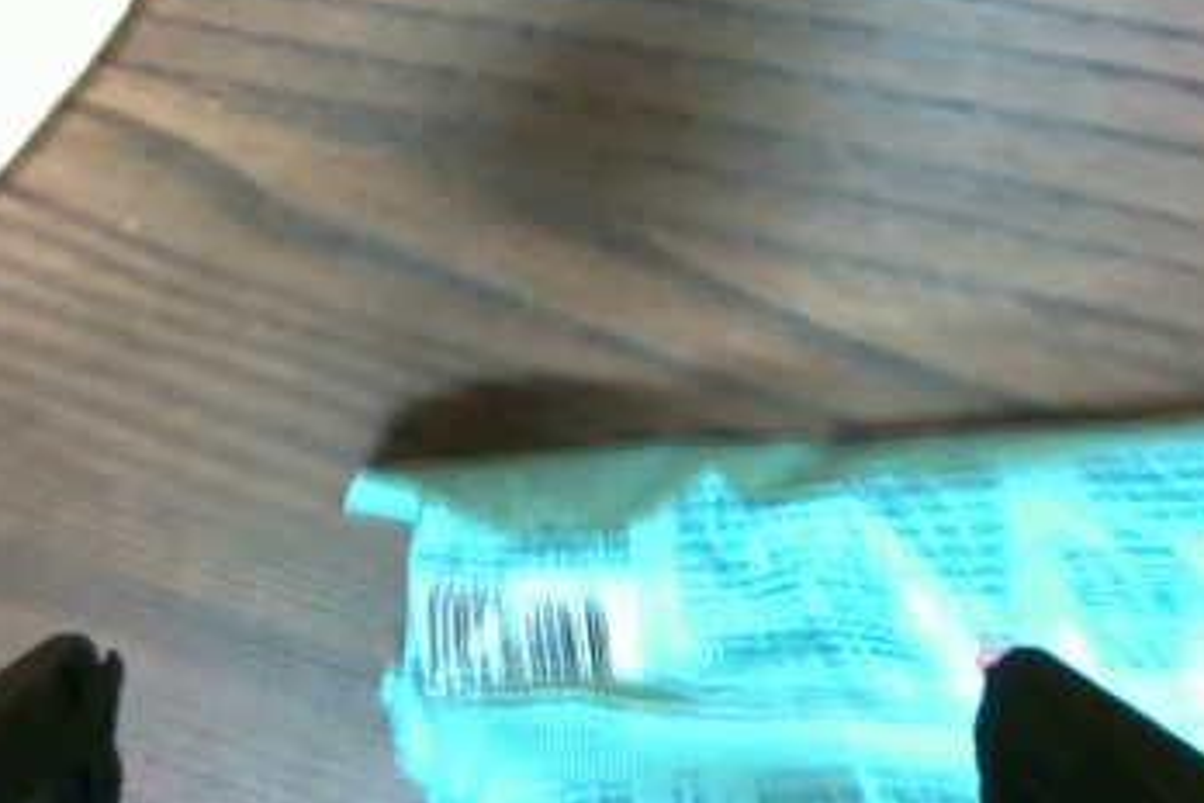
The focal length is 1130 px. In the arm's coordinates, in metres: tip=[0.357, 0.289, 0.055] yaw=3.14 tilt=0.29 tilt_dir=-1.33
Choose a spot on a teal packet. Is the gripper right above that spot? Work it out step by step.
Teal packet: at (714, 617)
Spot straight below the gripper: (601, 533)
Gap right in the picture ≈ 0.013 m
Gap up in the picture ≈ -0.009 m
Picture right, in the arm's axes = (cos(yaw), sin(yaw)) = (cos(3.14), sin(3.14)) = (-1.000, 0.002)
Picture up, in the arm's axes = (-sin(yaw), cos(yaw)) = (-0.002, -1.000)
Move = gap right × picture right + gap up × picture up = 0.013 × (-1.000, 0.002) + (-0.009) × (-0.002, -1.000) = (-0.013, 0.009) m
New position = tip + move = (0.357, 0.289) + (-0.013, 0.009) = (0.344, 0.298) m
Distance to move = √((-0.013)² + 0.009²) = 0.016 m
Lined up (within 0.02 m)? 0.016 < 0.02, so yes
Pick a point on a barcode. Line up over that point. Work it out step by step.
Barcode: at (506, 638)
Spot straight below the gripper: (601, 533)
Gap right in the picture ≈ -0.012 m
Gap up in the picture ≈ -0.013 m
Picture right, in the arm's axes = (cos(yaw), sin(yaw)) = (cos(3.14), sin(3.14)) = (-1.000, 0.002)
Picture up, in the arm's axes = (-sin(yaw), cos(yaw)) = (-0.002, -1.000)
Move = gap right × picture right + gap up × picture up = -0.012 × (-1.000, 0.002) + (-0.013) × (-0.002, -1.000) = (0.012, 0.013) m
New position = tip + move = (0.357, 0.289) + (0.012, 0.013) = (0.369, 0.302) m
Distance to move = √(0.012² + 0.013²) = 0.018 m
Lined up before the move (within 0.02 m)? 0.018 < 0.02, so yes
